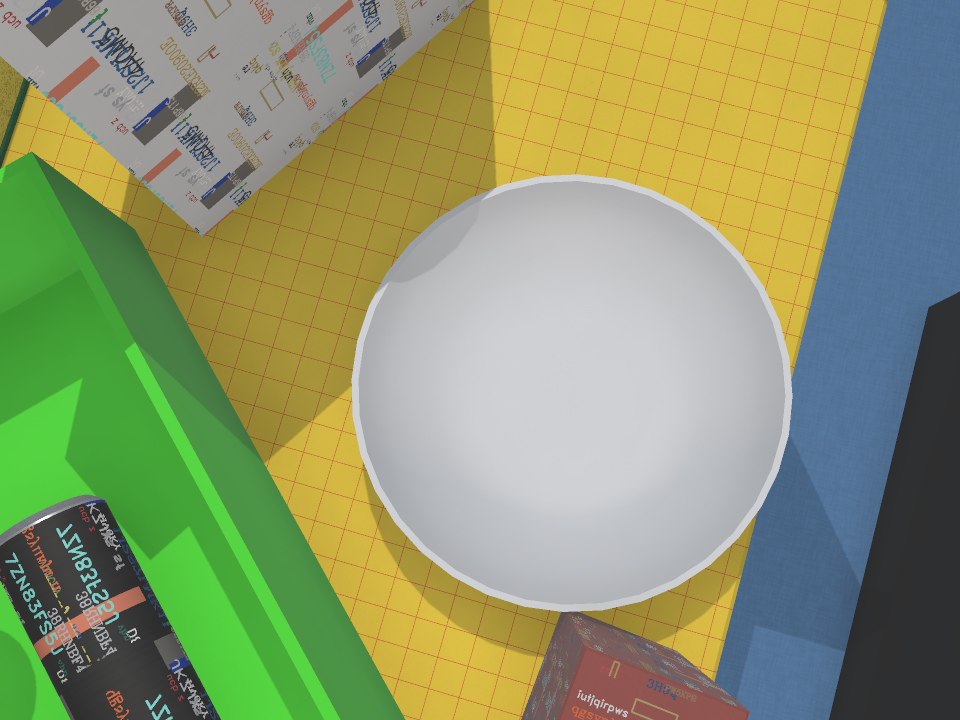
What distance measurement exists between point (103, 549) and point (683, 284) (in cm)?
28.0

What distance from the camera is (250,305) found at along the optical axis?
1.800 feet

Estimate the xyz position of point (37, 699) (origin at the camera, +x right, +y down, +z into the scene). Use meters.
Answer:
(-0.201, 0.154, 0.524)

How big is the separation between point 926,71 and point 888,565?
2.107 feet

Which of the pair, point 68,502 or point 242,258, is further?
point 242,258

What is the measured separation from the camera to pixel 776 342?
0.50 metres

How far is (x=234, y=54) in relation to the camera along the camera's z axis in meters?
0.43

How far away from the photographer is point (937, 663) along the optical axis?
111.3 cm

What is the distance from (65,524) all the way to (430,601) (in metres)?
0.16

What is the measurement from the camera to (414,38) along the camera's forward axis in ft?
1.79

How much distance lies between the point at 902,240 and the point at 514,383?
1.08 metres

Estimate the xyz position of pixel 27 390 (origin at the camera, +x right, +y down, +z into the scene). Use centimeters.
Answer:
(-21.3, 1.4, 54.3)

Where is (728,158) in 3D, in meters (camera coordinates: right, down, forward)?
(0.119, -0.096, 0.551)

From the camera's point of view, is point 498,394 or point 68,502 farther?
point 498,394

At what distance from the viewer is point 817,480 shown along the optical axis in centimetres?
143.1

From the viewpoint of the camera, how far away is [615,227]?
0.52m

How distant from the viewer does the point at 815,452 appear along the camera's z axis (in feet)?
4.71

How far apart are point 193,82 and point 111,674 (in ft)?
0.79

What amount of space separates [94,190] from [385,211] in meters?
0.14

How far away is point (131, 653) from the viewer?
0.48m

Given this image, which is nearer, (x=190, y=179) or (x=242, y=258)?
(x=190, y=179)
